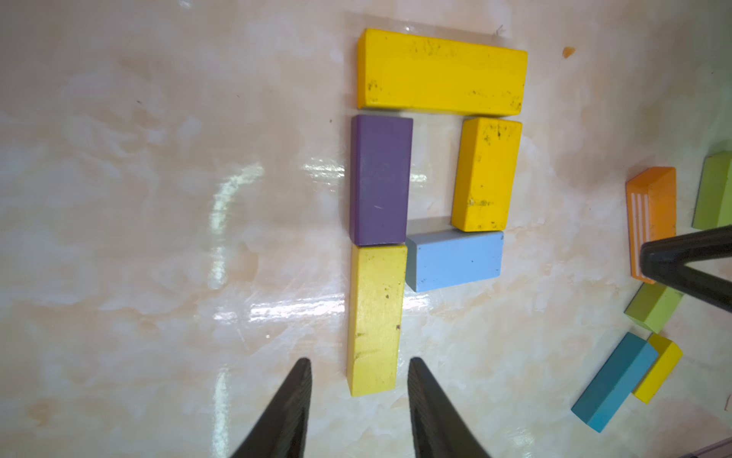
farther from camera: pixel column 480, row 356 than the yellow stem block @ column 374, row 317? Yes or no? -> yes
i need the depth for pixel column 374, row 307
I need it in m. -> around 0.14 meters
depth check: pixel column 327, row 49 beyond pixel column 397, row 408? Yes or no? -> no
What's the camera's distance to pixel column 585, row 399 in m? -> around 0.24 meters
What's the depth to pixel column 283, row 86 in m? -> around 0.12 meters
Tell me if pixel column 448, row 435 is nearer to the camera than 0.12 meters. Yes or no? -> yes
